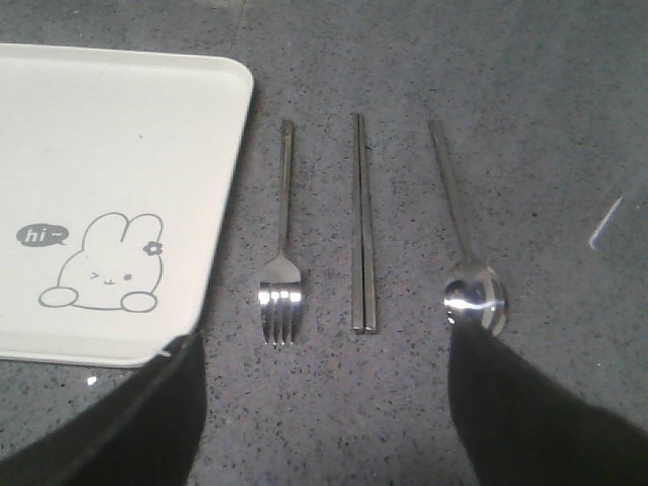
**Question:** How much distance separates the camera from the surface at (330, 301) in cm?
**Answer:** roughly 29.5 cm

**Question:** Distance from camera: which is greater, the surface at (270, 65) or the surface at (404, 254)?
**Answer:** the surface at (270, 65)

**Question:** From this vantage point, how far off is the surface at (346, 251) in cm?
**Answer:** roughly 31.6 cm

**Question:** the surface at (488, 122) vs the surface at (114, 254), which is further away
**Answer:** the surface at (488, 122)

